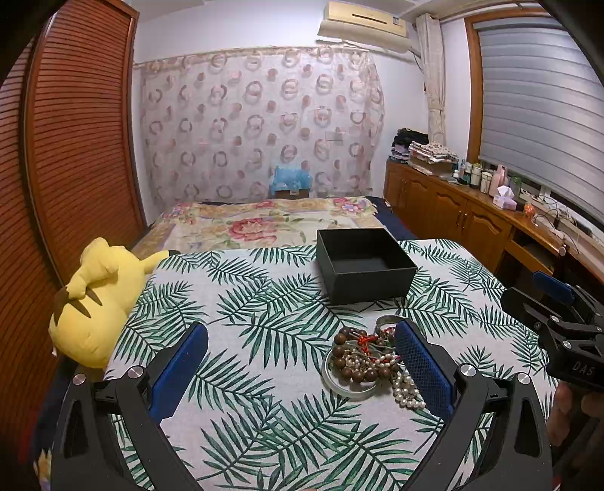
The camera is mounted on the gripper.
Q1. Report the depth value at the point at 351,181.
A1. 84.5 in

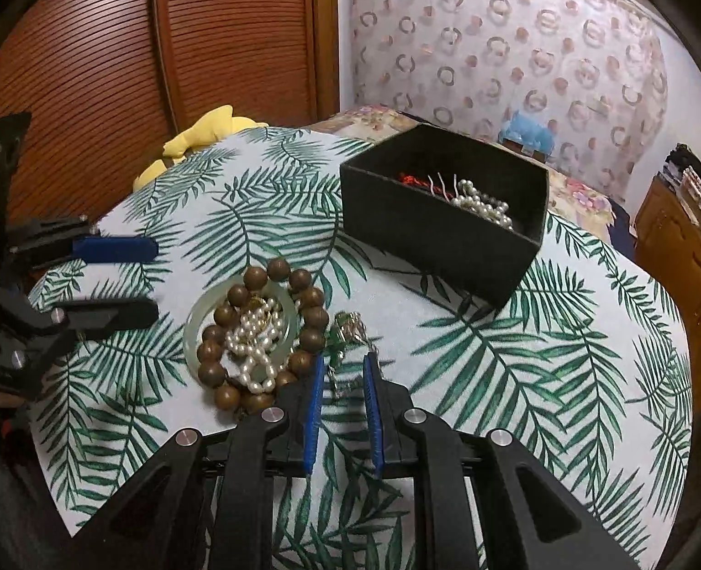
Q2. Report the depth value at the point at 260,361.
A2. 5.0 in

